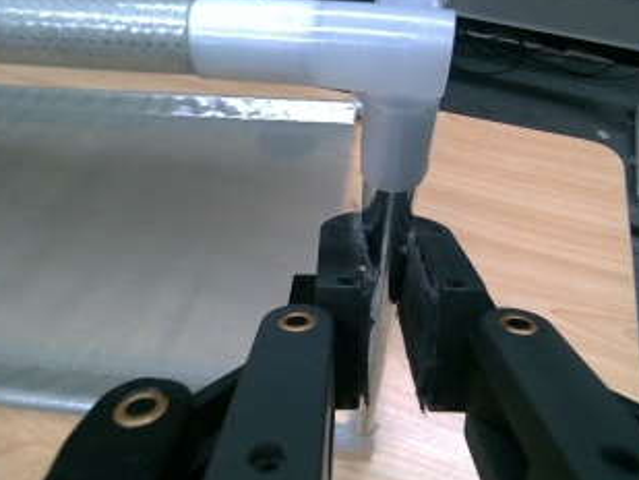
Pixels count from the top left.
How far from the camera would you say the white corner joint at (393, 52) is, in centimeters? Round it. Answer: Roughly 7 cm from the viewpoint.
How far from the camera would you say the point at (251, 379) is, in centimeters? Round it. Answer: Roughly 6 cm from the viewpoint.
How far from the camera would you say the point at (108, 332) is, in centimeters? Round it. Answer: Roughly 25 cm from the viewpoint.
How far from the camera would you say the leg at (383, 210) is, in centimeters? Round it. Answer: Roughly 9 cm from the viewpoint.
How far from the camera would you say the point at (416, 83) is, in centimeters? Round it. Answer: Roughly 7 cm from the viewpoint.
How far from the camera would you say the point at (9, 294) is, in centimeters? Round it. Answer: Roughly 27 cm from the viewpoint.
